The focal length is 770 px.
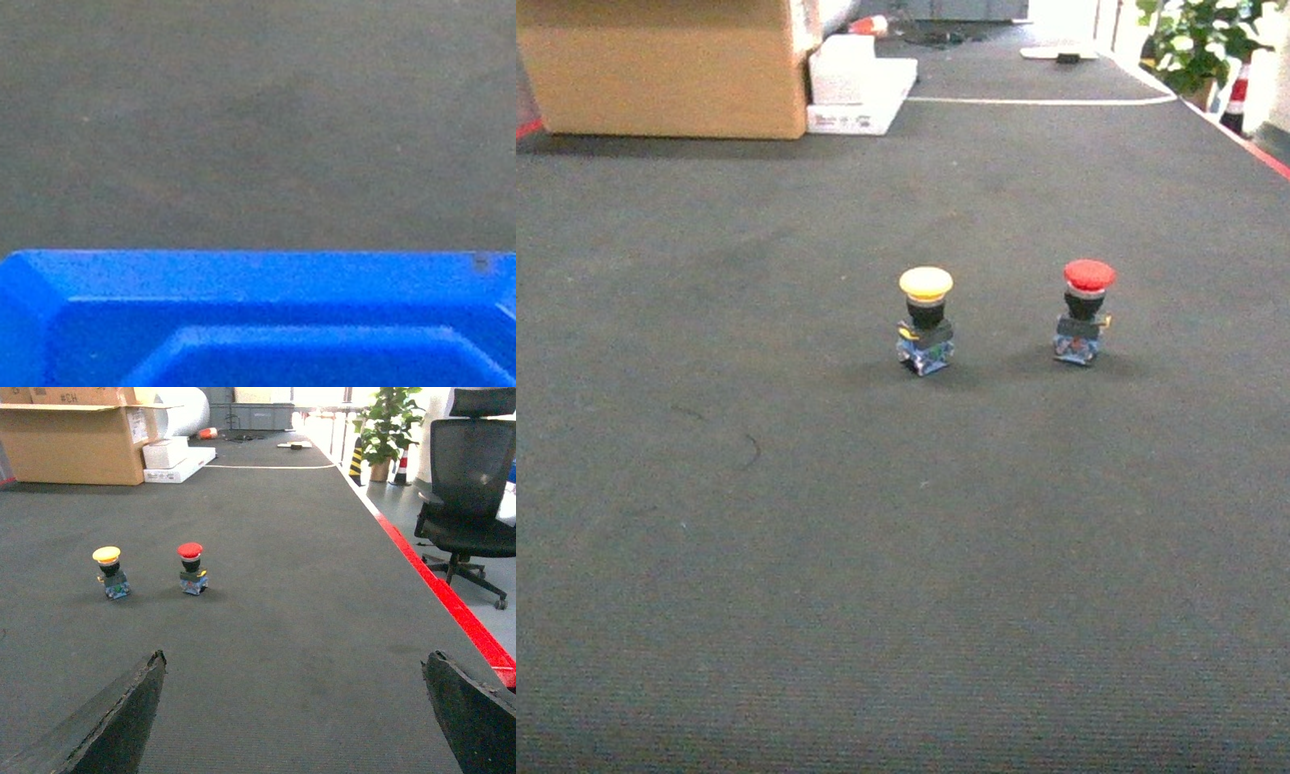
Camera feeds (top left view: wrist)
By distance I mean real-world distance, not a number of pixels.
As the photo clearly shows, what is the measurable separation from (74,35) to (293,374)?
0.842 meters

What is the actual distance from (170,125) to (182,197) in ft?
0.384

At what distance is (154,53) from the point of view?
2.719ft

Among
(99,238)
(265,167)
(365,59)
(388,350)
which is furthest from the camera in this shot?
(365,59)

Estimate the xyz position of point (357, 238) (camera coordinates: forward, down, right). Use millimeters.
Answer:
(585, 34, 73)

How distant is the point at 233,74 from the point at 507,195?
0.301 meters

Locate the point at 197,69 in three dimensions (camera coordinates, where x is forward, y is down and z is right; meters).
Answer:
(0.806, -0.132, -0.065)

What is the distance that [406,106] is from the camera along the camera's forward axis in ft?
2.556

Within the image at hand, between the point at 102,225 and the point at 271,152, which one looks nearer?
the point at 102,225

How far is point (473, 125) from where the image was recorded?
29.98 inches

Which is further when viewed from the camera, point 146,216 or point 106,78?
point 106,78

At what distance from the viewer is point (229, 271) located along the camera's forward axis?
7.0 centimetres

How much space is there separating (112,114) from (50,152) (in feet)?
0.285

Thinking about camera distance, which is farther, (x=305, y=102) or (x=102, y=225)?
(x=305, y=102)

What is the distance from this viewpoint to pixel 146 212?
0.585 metres

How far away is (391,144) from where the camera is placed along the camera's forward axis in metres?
0.711

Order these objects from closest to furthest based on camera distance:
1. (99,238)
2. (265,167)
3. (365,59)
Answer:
(99,238), (265,167), (365,59)

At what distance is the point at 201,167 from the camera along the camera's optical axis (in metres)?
0.646

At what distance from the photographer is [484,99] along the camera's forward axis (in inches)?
32.10

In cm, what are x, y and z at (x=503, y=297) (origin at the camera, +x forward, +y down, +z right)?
(7.2, 0.9, 2.2)

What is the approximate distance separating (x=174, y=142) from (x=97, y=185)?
0.095m

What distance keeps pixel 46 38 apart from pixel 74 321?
0.827m

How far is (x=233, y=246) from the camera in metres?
0.556
